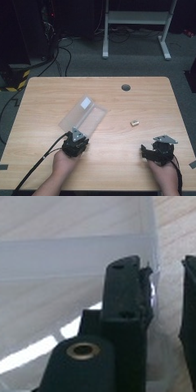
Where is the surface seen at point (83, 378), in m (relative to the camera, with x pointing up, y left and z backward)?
(-0.014, 0.002, -0.065)

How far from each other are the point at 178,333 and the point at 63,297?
0.113 ft

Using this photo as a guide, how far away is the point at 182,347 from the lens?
0.10 metres

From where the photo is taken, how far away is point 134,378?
0.08 metres

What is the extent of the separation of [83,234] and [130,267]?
0.135 ft

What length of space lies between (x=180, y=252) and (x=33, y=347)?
0.178ft

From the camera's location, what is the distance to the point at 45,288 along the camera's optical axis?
4.57 inches

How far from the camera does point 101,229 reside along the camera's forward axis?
13.3cm

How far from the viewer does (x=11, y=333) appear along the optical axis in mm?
108

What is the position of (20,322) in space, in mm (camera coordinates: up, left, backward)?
(-8, 21, -110)

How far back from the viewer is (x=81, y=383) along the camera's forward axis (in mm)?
64

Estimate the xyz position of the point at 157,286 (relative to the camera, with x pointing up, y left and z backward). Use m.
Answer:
(0.002, -0.017, -0.107)

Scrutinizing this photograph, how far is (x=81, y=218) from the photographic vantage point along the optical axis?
136 mm

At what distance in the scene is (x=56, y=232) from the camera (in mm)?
131

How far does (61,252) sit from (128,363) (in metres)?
0.05

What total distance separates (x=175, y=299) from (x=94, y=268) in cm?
2.7

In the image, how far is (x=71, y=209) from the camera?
0.455 ft
